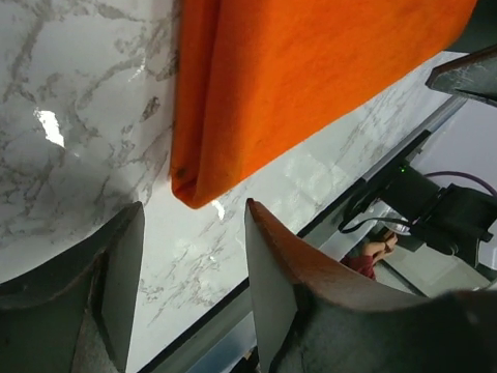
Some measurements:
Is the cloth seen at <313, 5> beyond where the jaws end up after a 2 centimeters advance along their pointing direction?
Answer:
Yes.
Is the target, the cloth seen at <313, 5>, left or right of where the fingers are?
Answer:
Right.
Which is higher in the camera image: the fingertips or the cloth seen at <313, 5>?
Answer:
The cloth seen at <313, 5>.
